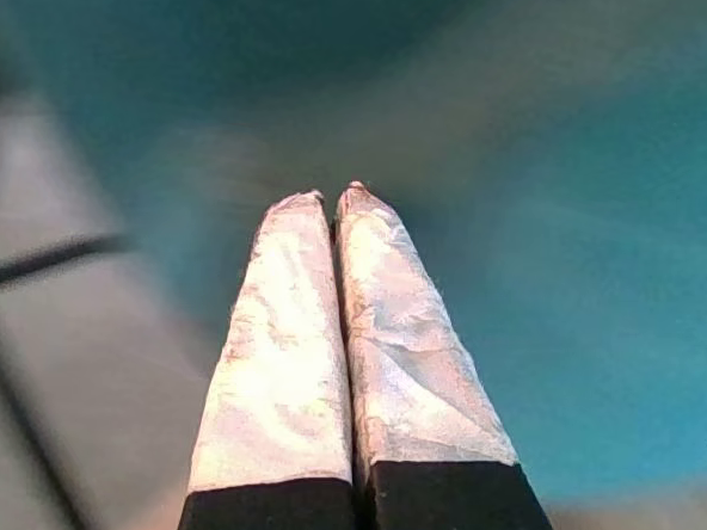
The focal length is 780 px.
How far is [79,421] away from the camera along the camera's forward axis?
0.740 m

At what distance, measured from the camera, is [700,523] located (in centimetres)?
98.9

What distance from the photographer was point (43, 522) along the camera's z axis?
67.1 cm

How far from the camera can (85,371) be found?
77.1 cm

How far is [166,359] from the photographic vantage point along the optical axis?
2.668ft

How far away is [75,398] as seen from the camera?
75.1cm
